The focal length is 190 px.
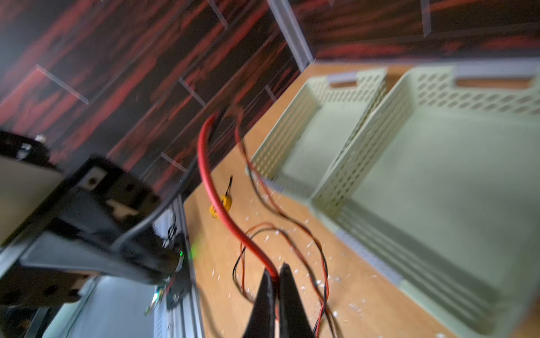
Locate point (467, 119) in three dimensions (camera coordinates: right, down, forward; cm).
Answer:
(31.0, -7.1, 30.4)

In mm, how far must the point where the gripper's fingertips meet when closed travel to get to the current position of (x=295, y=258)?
274

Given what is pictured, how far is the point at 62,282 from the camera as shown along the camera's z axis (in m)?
0.14

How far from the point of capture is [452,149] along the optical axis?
293 millimetres

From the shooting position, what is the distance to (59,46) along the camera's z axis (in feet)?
1.56

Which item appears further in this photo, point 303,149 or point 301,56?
point 301,56

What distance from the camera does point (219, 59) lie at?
2.161 feet

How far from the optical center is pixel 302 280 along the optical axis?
317 mm

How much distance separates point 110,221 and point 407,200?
355 mm

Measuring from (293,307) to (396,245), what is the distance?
26.6 centimetres

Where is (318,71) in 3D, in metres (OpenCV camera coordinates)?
(0.155, -0.321, 0.680)

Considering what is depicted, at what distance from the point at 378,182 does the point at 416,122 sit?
0.13 meters

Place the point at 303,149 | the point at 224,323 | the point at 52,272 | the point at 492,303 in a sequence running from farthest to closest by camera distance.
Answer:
the point at 303,149
the point at 224,323
the point at 492,303
the point at 52,272

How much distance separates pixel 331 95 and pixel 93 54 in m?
0.65

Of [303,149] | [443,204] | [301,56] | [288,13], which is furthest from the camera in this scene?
[301,56]

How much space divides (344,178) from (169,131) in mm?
618

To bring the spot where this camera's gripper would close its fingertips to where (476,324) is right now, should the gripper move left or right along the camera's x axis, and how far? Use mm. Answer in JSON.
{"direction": "right", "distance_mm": 207}

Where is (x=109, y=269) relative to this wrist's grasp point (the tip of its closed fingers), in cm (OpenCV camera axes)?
(-10.2, 0.9, 2.2)

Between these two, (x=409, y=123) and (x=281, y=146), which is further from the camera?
(x=281, y=146)

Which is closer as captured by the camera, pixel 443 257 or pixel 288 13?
pixel 443 257

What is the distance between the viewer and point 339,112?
19.20 inches

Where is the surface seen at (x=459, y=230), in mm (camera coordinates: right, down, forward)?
(233, 76, 239)

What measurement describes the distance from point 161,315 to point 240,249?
0.24 metres

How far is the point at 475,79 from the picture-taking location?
269 mm

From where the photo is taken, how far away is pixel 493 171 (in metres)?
0.25

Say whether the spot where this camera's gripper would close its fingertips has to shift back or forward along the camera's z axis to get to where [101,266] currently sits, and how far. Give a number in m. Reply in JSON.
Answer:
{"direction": "forward", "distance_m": 0.022}

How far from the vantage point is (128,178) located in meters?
0.17
